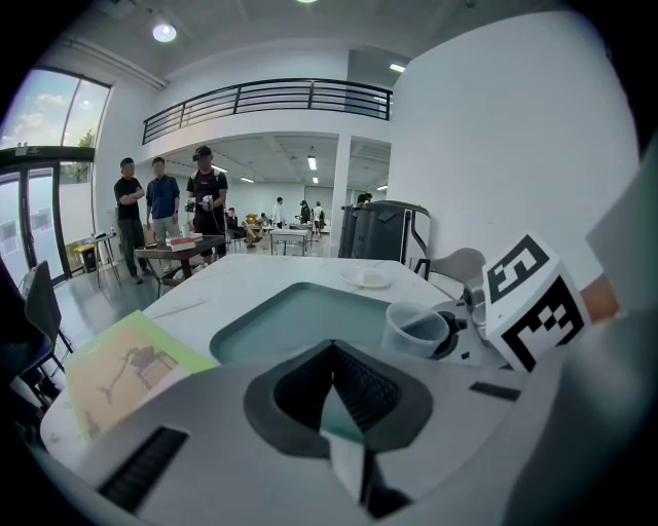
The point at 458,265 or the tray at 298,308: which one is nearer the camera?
the tray at 298,308
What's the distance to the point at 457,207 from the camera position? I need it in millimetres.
1127 millimetres
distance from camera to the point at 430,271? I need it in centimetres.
122.1 centimetres
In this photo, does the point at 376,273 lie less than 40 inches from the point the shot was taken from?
yes
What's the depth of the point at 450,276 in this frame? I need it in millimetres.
1039 millimetres
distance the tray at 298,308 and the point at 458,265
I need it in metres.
1.283 metres
